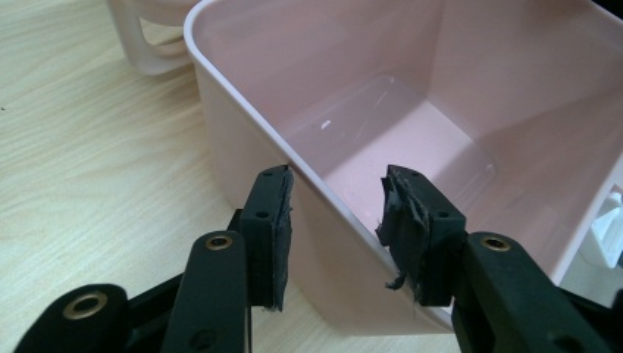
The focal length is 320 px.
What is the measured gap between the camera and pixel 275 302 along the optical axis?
7.7 centimetres

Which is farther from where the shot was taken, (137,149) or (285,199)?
(137,149)

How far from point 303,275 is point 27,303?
15.2cm

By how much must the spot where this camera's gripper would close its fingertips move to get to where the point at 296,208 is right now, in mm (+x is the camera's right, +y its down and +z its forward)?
(-15, 5, 10)

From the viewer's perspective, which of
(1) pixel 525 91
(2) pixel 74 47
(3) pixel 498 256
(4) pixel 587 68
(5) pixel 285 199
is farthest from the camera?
(2) pixel 74 47

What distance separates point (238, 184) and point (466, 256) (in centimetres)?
13.7

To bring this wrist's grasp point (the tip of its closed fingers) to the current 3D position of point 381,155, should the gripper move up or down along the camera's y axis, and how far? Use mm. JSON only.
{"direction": "up", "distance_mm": 25}

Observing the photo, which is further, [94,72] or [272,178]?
[94,72]

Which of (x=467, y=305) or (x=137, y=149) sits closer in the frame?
(x=467, y=305)

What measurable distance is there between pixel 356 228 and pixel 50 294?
188 mm

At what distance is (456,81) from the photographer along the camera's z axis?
0.899 feet

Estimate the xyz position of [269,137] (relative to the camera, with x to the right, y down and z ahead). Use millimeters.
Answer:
(-14, -13, 104)

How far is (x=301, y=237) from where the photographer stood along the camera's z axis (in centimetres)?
14.4

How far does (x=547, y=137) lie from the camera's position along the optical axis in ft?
0.771

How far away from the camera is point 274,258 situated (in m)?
0.075

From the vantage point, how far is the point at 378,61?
11.40 inches

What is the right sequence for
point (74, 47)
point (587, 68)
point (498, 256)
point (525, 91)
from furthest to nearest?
1. point (74, 47)
2. point (525, 91)
3. point (587, 68)
4. point (498, 256)

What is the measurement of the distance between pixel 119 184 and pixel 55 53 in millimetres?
135

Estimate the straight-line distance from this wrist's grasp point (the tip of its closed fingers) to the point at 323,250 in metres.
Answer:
0.027

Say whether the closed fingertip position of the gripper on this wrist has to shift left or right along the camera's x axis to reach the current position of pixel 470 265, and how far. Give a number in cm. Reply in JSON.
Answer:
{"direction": "right", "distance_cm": 2.4}

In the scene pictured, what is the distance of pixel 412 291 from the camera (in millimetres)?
84

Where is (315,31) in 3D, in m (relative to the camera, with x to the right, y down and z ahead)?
(0.002, -0.095, 0.209)

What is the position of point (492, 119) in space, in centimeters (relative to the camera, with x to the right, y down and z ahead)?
(15.2, -4.8, 26.6)

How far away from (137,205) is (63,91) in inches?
4.48

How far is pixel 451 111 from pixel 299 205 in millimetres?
228

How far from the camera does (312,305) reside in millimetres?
200

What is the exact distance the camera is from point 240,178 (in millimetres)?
177
